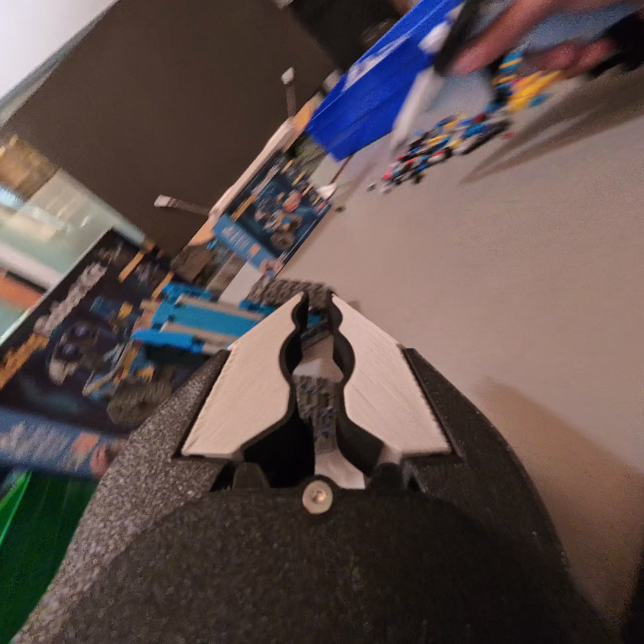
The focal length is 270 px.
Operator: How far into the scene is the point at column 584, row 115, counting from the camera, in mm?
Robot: Roughly 229 millimeters.
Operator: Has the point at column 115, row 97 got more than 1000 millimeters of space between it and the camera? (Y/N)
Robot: N.
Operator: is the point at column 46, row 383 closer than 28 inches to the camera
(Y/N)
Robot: Y.
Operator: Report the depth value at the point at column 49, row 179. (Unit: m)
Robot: Roughly 3.100 meters.
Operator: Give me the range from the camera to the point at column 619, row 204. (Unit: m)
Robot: Roughly 0.170 meters.
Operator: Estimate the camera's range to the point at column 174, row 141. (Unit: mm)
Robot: Roughly 425 millimeters.
